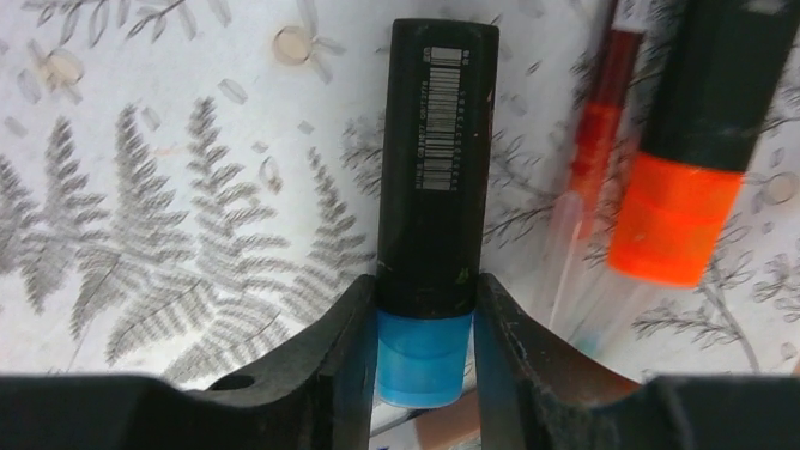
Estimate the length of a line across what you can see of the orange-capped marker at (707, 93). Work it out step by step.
True size: about 2.5 cm
Edge pixels: (661, 77), (765, 114)
Apparent size = sqrt((765 - 661)^2 + (114 - 77)^2) = 110 px
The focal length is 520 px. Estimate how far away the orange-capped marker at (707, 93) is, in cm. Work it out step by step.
Distance = focal length * true size / apparent size = 520 * 2.5 / 110 = 11.8 cm
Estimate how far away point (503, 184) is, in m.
0.140
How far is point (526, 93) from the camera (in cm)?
13.0
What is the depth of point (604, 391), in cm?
7.0
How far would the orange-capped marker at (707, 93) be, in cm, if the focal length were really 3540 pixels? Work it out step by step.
Distance = focal length * true size / apparent size = 3540 * 2.5 / 110 = 80.5 cm
